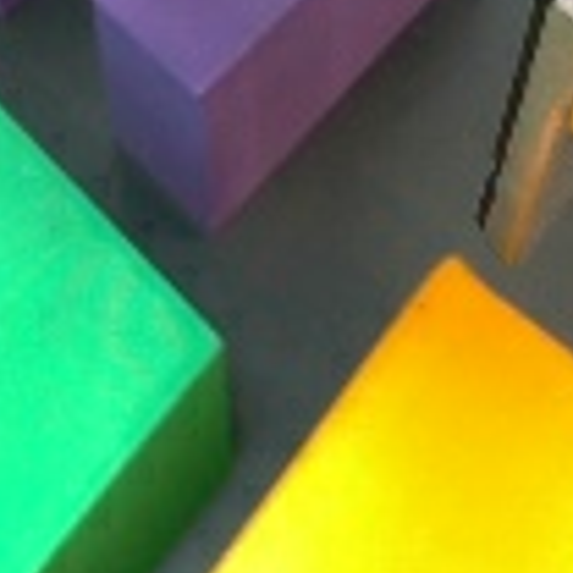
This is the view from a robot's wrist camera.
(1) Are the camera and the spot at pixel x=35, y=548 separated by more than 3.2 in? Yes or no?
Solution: Yes.
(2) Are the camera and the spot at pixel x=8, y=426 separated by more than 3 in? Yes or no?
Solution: Yes.
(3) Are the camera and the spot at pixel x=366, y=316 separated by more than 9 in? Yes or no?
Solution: No.
